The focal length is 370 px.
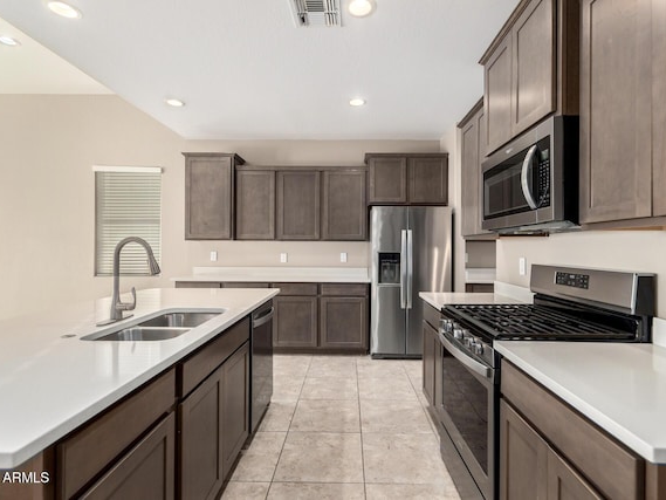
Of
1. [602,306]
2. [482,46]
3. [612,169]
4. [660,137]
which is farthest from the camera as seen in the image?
[482,46]

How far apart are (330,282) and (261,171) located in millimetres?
1635

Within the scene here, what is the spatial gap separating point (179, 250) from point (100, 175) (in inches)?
57.3

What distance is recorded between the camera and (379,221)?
4.24 meters

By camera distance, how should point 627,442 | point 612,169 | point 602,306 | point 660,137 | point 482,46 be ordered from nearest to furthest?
point 627,442 → point 660,137 → point 612,169 → point 602,306 → point 482,46

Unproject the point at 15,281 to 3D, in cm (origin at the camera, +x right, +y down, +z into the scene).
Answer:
(-421, 42, 501)

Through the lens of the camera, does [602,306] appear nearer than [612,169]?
No

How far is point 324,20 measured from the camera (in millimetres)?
2243

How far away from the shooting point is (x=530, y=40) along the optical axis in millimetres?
1740

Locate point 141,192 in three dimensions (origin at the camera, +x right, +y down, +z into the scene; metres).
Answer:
(-2.58, -0.77, 5.04)

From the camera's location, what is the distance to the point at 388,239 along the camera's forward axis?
4.22 metres

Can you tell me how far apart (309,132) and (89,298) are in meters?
3.70

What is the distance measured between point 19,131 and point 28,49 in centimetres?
160

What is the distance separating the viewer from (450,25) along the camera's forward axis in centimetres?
226

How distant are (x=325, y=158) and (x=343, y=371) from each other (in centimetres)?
273

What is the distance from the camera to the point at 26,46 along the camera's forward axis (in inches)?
148

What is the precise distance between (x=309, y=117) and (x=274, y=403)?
292 centimetres

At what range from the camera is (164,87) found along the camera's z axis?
3299 mm

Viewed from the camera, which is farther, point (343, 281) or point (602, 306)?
point (343, 281)

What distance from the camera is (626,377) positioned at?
0.99 meters

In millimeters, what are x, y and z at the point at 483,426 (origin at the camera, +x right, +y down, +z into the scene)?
(602, 705, 1466)

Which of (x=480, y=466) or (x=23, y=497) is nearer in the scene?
(x=23, y=497)

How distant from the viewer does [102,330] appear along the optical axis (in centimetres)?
155
